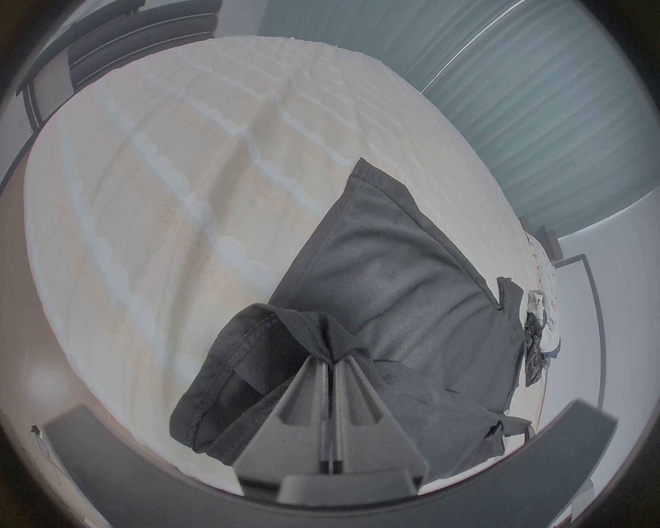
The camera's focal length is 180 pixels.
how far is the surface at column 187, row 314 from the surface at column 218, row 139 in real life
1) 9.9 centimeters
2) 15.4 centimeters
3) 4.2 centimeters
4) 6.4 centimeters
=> 2) 15.4 centimeters
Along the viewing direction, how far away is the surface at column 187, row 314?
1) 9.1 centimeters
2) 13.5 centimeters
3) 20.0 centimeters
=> 1) 9.1 centimeters
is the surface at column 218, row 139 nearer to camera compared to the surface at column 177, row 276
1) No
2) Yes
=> 1) No
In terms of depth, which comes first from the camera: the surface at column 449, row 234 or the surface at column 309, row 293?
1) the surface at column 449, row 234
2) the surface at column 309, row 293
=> 2) the surface at column 309, row 293
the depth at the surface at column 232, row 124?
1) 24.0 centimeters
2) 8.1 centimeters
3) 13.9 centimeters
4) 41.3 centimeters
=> 3) 13.9 centimeters
